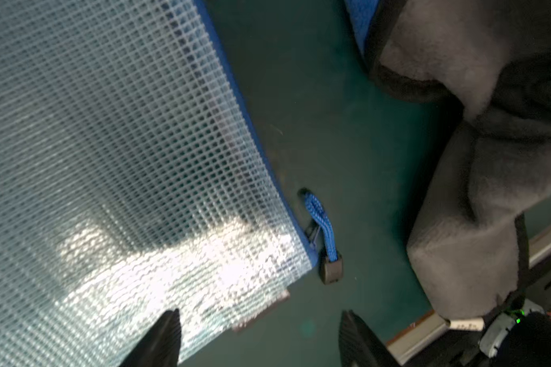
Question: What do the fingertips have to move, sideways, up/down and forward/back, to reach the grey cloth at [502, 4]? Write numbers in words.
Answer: right ten centimetres / up ten centimetres / forward seven centimetres

